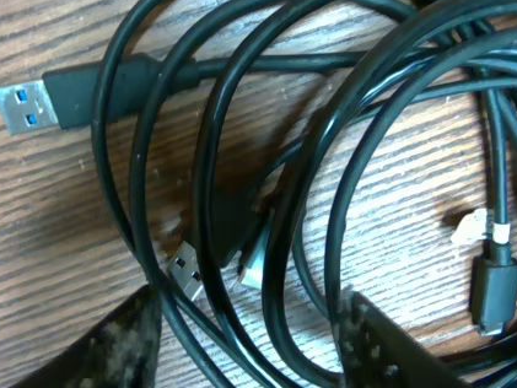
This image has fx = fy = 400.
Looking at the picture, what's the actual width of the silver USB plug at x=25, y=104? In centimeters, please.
1.3 cm
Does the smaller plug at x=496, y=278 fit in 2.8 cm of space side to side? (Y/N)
Y
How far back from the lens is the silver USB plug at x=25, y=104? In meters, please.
0.098 m
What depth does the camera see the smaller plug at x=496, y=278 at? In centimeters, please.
12.3 cm
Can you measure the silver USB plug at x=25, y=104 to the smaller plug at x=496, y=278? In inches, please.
5.6 in
